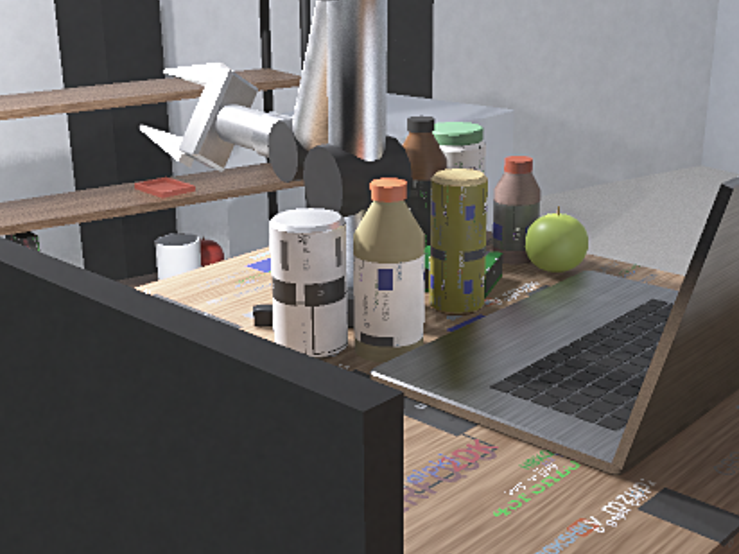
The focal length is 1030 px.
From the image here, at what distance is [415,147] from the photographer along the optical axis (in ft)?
3.718

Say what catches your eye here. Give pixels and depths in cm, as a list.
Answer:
- laptop (610, 327): 93.5 cm
- can (458, 241): 97.1 cm
- bottle (388, 277): 86.9 cm

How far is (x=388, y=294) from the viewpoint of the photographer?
0.874 m

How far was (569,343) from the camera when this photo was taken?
0.903 metres

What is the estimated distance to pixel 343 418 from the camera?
339mm

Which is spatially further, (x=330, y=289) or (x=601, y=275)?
(x=601, y=275)

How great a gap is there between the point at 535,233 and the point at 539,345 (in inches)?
8.86

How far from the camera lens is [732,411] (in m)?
0.805

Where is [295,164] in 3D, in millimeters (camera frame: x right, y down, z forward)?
(-83, -125, 1146)

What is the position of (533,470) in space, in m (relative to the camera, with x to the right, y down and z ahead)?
(0.114, 0.135, 0.720)

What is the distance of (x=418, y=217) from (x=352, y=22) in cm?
30.6

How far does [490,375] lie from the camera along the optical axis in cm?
84.1

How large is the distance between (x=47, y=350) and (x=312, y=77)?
608mm

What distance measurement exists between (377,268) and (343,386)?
0.520 meters

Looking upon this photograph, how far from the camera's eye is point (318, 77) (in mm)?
1021

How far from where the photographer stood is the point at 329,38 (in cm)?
91.2
